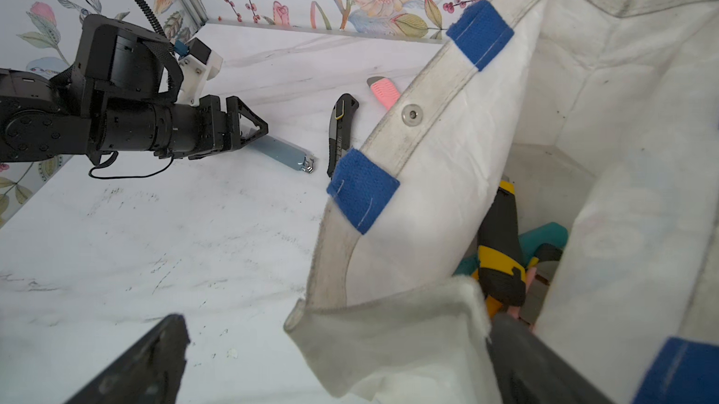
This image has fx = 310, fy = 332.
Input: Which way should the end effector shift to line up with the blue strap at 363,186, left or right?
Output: right
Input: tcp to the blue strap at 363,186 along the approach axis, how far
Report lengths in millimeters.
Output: 93
